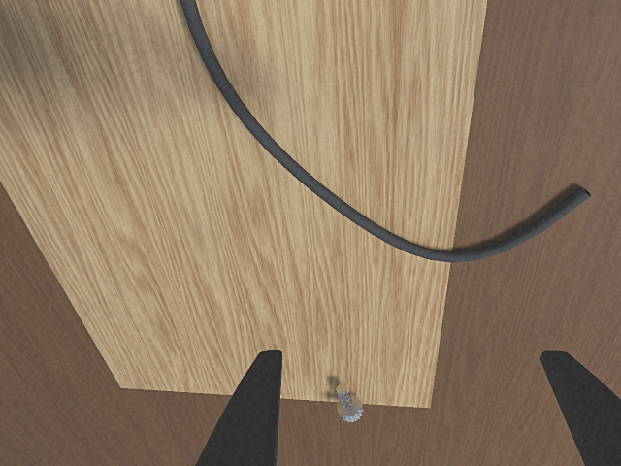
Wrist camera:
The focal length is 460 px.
### The spot at pixel (602, 246) to the bolt at (348, 405), how far?
202 mm.

### Determine whether the bolt at (348, 405) is positioned at a distance of less than 700 mm from the camera.
Yes.

### Of the two, the spot at pixel (236, 110) and the spot at pixel (453, 278), which is closest to the camera?
The spot at pixel (236, 110).

